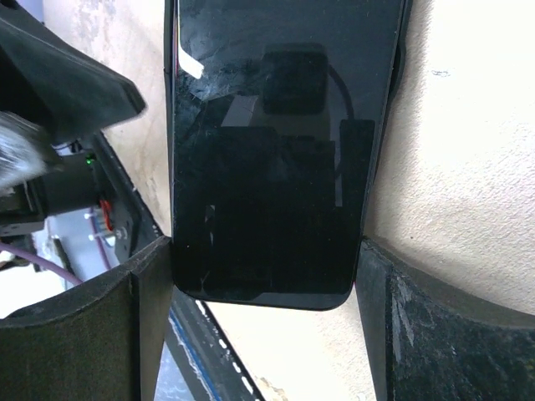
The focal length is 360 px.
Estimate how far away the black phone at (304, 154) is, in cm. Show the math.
Real size ≈ 7.2 cm
Edges: (170, 154), (377, 154)
Apparent size = 377 - 170 = 207 px
Depth = focal length * real size / apparent size = 360 * 7.2 / 207 = 12.5 cm
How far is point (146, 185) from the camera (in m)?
0.338
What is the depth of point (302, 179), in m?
0.127
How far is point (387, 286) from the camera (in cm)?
10.7
